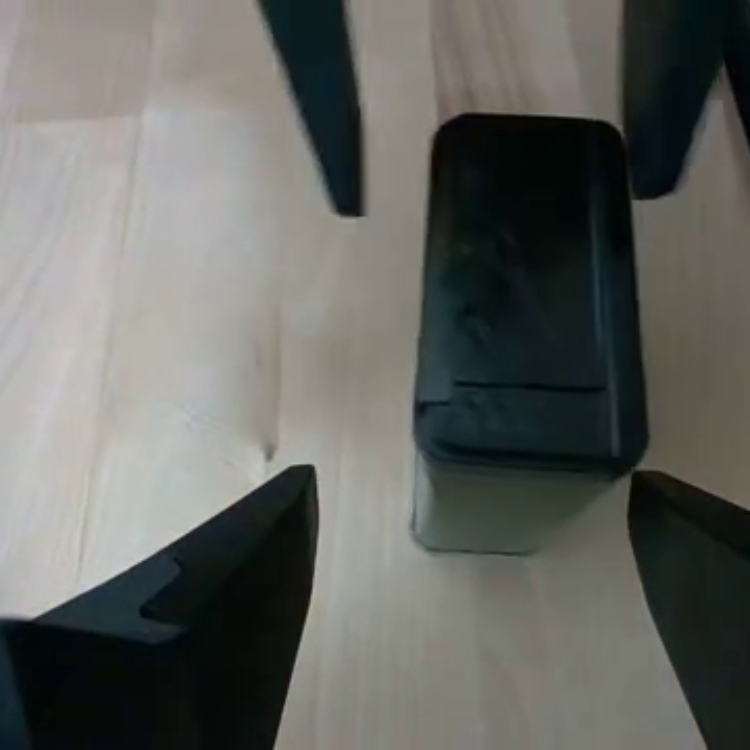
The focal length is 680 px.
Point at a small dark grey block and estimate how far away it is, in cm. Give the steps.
Position in the image: (534, 313)
Edge pixels: (418, 332), (637, 336)
Span in pixels = √((637 − 418)² + (336 − 332)²) = 219 px
Physical span ≈ 3.0 cm
Depth = focal length × physical span / span in pixels = 680 × 3.0 / 219 = 9.3 cm
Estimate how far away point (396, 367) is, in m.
0.186
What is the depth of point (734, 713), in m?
0.077
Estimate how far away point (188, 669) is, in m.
0.059
